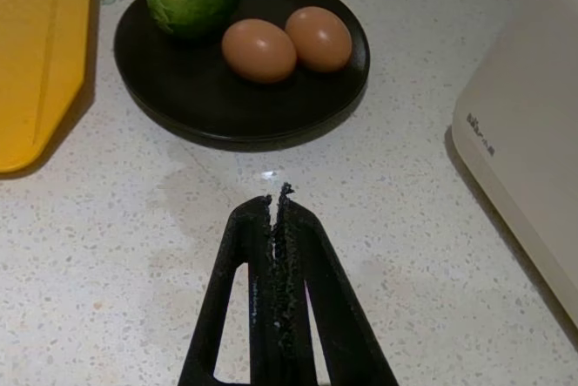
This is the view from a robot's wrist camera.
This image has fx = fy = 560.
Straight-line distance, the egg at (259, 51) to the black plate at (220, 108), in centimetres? 5.0 cm
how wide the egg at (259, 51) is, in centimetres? 5.6 cm
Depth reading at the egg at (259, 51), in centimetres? 41.2 cm
